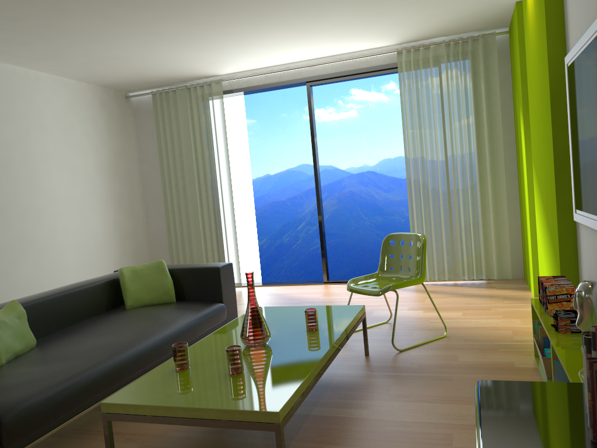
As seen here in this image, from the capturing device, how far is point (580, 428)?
3.75 feet

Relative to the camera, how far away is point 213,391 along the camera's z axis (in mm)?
2196

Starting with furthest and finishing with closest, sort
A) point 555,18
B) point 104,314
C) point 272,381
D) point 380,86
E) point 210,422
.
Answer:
point 380,86 > point 104,314 > point 555,18 > point 272,381 > point 210,422

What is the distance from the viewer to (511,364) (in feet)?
10.3

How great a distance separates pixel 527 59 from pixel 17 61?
15.1 ft

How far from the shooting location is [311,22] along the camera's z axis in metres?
4.60

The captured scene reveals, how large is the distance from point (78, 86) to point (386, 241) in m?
4.07

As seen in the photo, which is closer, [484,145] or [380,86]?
[484,145]

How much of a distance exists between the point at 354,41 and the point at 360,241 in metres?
7.42

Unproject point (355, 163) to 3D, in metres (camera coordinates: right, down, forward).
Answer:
(1.36, -1.43, 12.22)

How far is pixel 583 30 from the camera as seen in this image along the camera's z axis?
2.60 metres

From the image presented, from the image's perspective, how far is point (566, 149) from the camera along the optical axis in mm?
3095

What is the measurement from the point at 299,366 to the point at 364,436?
44 centimetres

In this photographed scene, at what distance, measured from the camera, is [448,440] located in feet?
7.52

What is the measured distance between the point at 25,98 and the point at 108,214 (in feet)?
5.30

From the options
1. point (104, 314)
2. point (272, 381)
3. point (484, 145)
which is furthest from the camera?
point (484, 145)

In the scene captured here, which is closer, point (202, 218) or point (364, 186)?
point (202, 218)

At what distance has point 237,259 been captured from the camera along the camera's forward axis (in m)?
6.46

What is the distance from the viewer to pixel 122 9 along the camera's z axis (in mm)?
3897

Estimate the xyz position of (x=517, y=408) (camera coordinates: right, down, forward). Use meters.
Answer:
(0.54, 0.45, 1.27)

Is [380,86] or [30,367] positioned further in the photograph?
[380,86]

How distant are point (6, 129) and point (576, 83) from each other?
4.82m

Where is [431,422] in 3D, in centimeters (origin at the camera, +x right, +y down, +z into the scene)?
(64, 95, 247)
